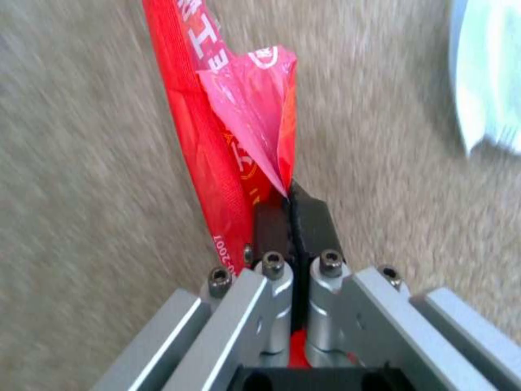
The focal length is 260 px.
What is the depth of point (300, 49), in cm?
18.1
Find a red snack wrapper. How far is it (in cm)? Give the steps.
Position in the image: (254, 96)
Edge pixels: (179, 140), (296, 107)
Size in the image = √((296 - 179)² + (140 - 107)²) = 122 px
Actual size ≈ 6.0 cm
Distance = focal length × actual size / size in the image = 260 × 6.0 / 122 = 12.8 cm
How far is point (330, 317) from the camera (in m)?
0.093
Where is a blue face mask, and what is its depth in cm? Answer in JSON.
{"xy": [496, 41], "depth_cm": 16.2}
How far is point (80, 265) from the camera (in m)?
0.144
